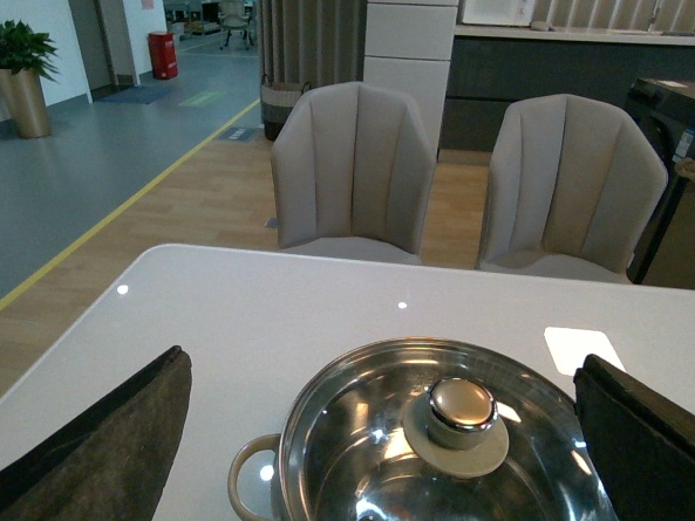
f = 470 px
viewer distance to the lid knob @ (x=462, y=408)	295 millimeters
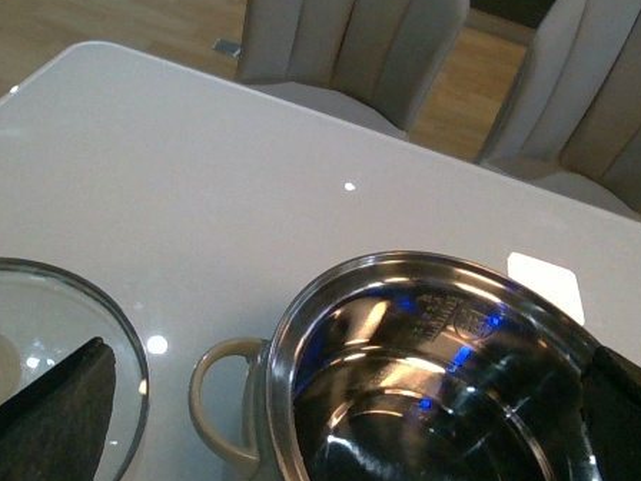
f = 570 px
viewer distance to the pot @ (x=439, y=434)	403 millimeters
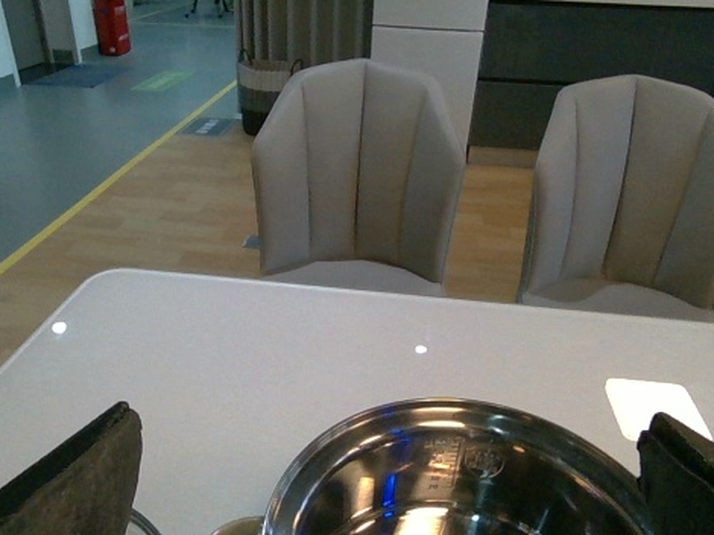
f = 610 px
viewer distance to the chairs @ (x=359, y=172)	1467 millimeters
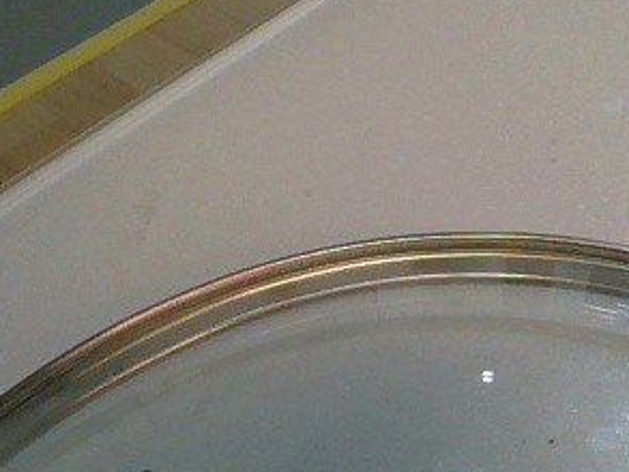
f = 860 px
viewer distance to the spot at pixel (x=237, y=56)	259 millimeters
